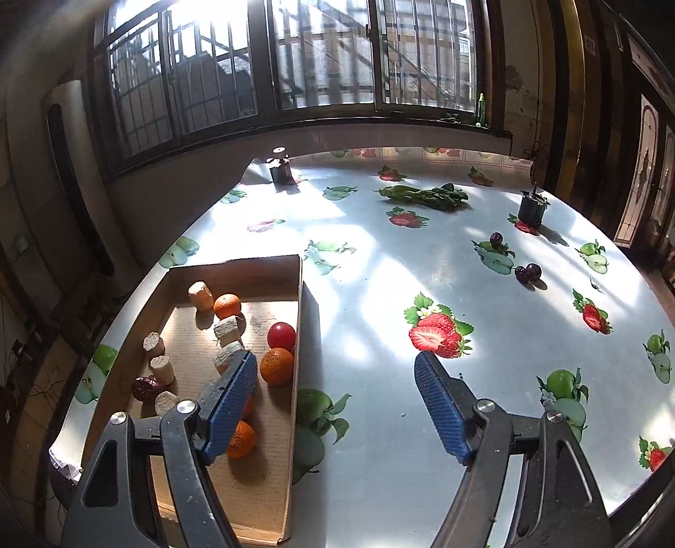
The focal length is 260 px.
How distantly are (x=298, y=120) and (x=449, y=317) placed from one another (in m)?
1.29

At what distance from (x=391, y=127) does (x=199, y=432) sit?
136.6cm

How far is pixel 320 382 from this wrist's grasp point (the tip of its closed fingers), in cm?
10.5

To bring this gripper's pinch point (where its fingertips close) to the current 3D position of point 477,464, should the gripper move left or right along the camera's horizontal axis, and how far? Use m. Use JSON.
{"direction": "right", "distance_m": 0.036}

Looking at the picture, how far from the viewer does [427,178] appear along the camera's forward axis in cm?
62.1

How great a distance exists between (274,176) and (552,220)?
2.350 ft

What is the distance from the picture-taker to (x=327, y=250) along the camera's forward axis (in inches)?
14.94

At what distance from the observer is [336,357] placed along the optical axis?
24.0 cm

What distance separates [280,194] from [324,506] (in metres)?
0.59

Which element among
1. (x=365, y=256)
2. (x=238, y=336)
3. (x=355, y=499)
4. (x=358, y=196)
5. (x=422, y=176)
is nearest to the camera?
(x=355, y=499)

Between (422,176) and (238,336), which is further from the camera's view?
(422,176)

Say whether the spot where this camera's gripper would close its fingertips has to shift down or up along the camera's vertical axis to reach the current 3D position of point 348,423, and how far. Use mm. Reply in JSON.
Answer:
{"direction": "down", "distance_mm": 78}

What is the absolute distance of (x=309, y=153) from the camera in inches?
47.89

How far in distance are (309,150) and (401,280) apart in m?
1.14

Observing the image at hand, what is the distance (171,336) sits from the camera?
263 mm

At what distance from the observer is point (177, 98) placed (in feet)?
3.58

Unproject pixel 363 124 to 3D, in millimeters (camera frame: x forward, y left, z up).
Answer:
(1108, -134, 790)

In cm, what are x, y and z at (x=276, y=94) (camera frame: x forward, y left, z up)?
(112.6, 33.0, 104.6)

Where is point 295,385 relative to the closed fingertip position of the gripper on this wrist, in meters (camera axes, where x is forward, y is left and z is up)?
(0.050, 0.030, -0.041)

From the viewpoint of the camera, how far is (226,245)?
420 mm

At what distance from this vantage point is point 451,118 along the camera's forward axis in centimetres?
107.0

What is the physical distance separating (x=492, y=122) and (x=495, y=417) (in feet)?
5.05

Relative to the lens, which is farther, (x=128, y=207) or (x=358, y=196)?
(x=128, y=207)

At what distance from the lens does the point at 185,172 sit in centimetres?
126.6

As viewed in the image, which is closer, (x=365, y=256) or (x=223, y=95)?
(x=365, y=256)

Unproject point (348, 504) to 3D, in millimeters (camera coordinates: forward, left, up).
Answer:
(136, -9, -158)

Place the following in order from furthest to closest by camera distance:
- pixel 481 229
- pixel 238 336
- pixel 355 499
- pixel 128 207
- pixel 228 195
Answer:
1. pixel 128 207
2. pixel 228 195
3. pixel 481 229
4. pixel 238 336
5. pixel 355 499
